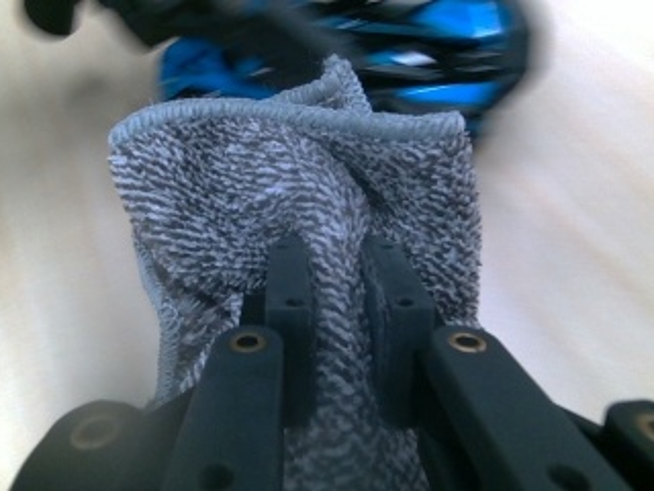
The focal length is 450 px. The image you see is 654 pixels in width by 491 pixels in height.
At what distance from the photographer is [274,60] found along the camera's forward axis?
0.463ft

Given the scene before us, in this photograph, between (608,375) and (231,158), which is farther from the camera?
(608,375)

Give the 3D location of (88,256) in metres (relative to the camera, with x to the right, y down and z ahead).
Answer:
(-0.095, 0.004, 0.170)

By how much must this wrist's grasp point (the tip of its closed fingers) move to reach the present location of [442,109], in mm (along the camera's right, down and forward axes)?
(37, -51, 35)

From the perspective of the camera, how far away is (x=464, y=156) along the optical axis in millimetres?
93

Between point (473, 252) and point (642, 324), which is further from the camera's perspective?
point (642, 324)

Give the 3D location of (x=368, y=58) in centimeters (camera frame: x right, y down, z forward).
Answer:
(1.5, -6.7, 15.9)

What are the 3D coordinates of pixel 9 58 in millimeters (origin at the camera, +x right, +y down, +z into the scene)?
(-175, -103, 230)

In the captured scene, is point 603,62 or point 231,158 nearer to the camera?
point 231,158

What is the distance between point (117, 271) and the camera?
16.6cm

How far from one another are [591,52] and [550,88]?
1.03 inches

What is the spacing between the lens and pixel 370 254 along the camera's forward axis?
85mm

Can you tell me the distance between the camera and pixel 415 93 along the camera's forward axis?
0.155 meters

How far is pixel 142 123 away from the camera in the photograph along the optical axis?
82 mm

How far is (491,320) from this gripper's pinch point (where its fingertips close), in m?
0.064

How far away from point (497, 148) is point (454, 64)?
0.120 ft

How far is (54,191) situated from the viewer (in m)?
0.186

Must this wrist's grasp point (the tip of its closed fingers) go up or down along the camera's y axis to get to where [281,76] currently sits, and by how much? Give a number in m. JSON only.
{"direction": "up", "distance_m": 0.062}

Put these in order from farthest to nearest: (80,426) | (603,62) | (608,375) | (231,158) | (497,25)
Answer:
(603,62), (497,25), (608,375), (231,158), (80,426)

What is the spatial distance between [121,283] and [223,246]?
0.096 metres

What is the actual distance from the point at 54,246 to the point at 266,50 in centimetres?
11.7

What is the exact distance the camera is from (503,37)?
0.522 ft

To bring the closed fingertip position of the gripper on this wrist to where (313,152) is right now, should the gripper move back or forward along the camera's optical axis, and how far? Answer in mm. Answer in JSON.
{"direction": "back", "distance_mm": 22}

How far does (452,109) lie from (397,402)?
0.343 feet

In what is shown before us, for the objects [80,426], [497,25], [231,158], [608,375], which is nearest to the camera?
[80,426]

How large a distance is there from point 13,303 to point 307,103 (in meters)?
0.146

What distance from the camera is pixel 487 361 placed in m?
0.066
